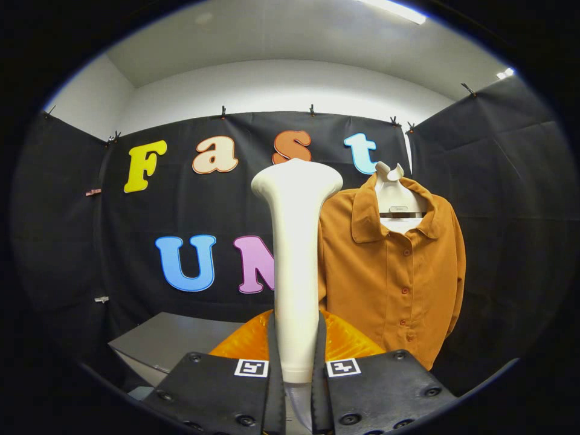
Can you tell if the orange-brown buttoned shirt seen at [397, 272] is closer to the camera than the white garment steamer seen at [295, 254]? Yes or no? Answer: no
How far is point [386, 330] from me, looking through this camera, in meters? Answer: 0.35
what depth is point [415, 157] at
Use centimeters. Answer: 106
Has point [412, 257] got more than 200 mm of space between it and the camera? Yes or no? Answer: yes
